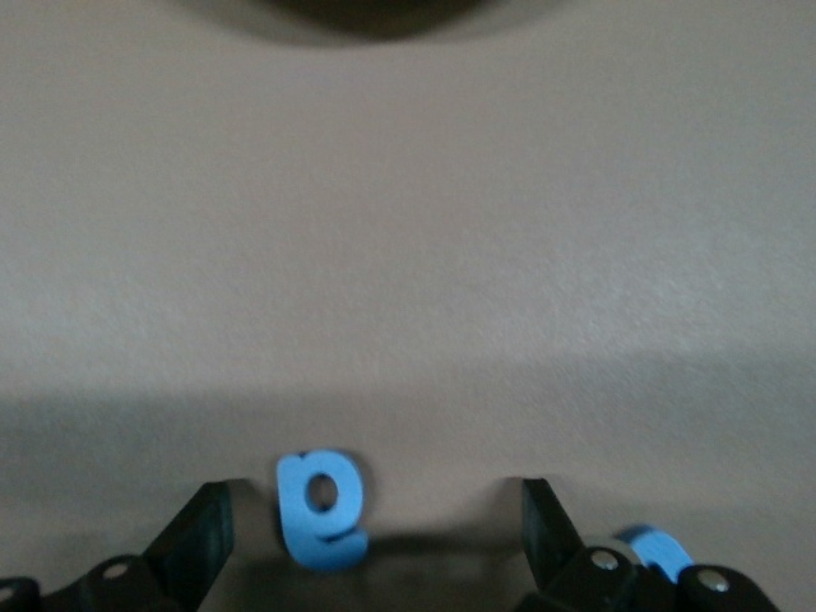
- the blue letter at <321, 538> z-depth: 14.3 cm
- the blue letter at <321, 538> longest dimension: 3.3 cm
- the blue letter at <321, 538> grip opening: 2.4 cm
